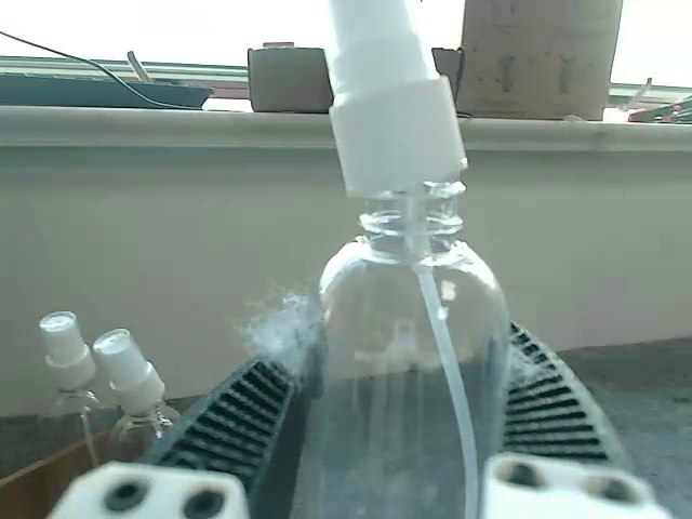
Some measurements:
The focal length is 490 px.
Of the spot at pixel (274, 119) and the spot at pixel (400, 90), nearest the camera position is the spot at pixel (400, 90).
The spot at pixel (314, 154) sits 45.8 cm from the camera.
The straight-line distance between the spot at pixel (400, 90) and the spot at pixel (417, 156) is 1.3 cm.
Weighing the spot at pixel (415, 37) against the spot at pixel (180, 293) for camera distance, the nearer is the spot at pixel (415, 37).
